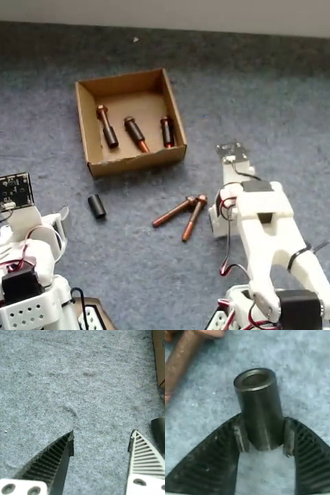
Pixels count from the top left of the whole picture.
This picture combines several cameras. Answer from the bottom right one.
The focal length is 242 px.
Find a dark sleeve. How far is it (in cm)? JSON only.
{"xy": [258, 401], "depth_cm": 10.0}
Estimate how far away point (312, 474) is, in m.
0.086
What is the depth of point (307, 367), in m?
0.113
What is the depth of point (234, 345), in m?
0.110
